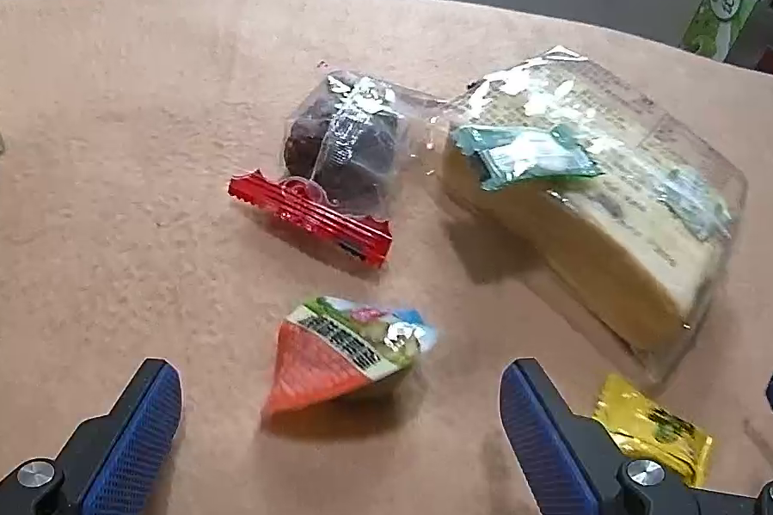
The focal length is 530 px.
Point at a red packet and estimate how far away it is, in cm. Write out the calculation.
Pixel: (309, 219)
Edges: (240, 175), (390, 248)
Size in pixels = √((390 − 240)² + (248 − 175)²) = 167 px
True size ≈ 5.2 cm
Depth = focal length × true size ÷ size in pixels = 530 × 5.2 ÷ 167 = 16.5 cm
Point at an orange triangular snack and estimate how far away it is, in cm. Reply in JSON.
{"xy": [341, 364], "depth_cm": 12.0}
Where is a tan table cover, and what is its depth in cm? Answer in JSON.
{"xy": [178, 136], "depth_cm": 18.5}
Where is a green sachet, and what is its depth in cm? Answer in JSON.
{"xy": [527, 156], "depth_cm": 15.4}
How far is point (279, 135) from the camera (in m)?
0.19
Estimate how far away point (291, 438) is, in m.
0.12
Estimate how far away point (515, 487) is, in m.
0.12
